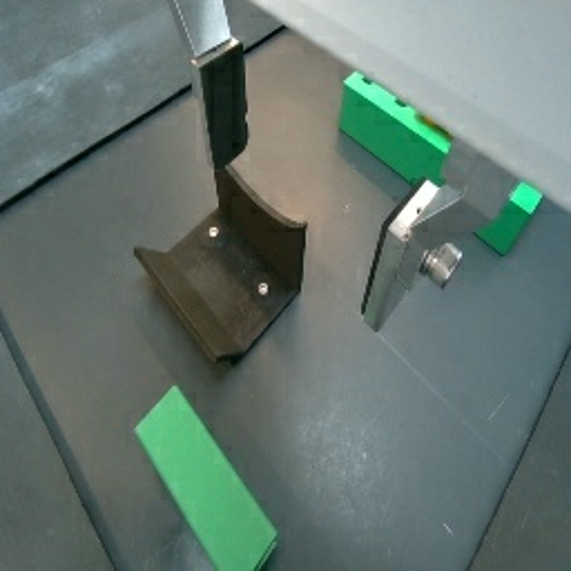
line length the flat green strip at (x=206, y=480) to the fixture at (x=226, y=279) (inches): 6.3
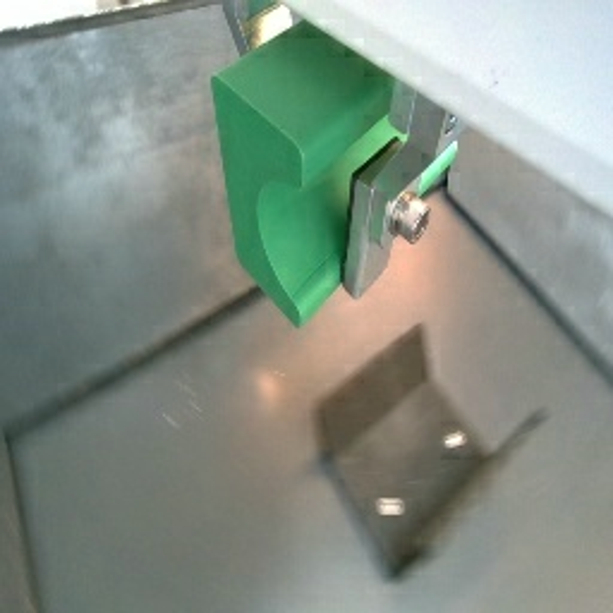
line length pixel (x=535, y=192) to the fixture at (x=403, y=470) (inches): 11.9
